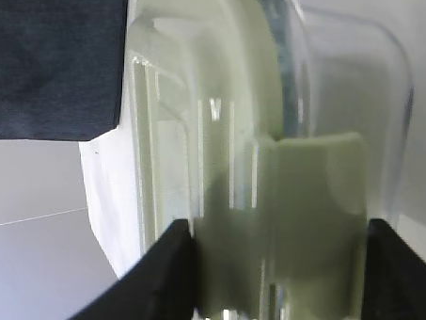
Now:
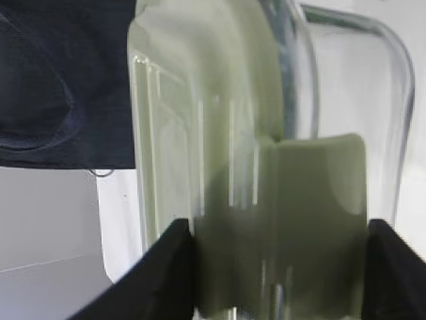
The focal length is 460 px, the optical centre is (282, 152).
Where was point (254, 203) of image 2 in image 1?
moved
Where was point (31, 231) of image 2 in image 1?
[30, 184]
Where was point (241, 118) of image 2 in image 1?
moved
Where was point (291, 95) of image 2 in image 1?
moved
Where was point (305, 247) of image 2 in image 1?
moved
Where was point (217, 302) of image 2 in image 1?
moved
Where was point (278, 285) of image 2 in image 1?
moved
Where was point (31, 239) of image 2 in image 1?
[30, 192]
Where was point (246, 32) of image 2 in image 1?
moved
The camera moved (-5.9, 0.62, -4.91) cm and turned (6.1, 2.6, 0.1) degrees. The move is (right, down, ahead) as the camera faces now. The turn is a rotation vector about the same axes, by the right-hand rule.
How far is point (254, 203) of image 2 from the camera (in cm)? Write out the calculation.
Same point in image 1: it moved, so can't triangulate
Depth by eye ~ 9.6 cm
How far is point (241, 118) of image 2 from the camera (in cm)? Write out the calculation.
Same point in image 1: it moved, so can't triangulate
Depth by eye ~ 9.6 cm
